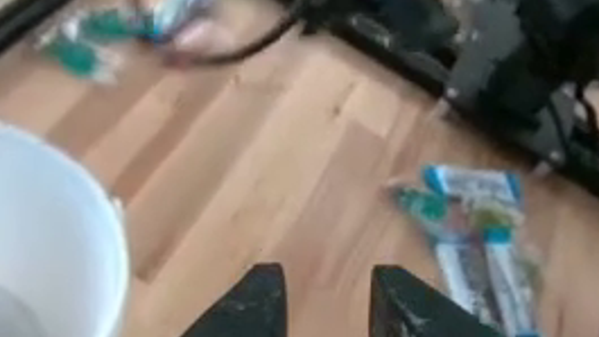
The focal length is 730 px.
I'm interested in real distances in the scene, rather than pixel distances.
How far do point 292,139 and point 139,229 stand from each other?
6.30 inches

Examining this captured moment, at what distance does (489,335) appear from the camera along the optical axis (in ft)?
0.265

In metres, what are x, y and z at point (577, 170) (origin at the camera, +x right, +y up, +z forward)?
(0.257, -0.002, 0.688)

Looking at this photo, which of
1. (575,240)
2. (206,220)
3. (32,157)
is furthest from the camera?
(575,240)

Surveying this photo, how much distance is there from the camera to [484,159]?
667 mm

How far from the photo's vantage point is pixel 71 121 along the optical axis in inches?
20.11

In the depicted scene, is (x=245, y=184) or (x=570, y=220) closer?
(x=245, y=184)

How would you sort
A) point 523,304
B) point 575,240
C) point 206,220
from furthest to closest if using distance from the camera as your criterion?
1. point 575,240
2. point 523,304
3. point 206,220

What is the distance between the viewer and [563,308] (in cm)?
58.8

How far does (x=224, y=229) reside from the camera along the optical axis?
50.6cm

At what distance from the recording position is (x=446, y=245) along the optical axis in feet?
1.855

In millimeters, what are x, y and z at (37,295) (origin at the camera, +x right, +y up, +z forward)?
(-146, -71, 401)

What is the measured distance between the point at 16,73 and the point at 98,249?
0.752 ft

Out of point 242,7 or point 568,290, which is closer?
point 568,290

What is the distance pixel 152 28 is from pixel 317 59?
15.3 cm

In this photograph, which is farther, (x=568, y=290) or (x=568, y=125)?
(x=568, y=125)

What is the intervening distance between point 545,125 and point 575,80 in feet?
0.190

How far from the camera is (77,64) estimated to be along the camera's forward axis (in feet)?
1.784

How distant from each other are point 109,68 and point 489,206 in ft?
1.034

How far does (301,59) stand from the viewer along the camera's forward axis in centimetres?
65.2

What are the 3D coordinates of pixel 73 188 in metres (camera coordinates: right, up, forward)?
(-0.109, -0.010, 0.349)

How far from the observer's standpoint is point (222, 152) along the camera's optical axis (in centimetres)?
54.9

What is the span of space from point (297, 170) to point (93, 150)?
15.5cm
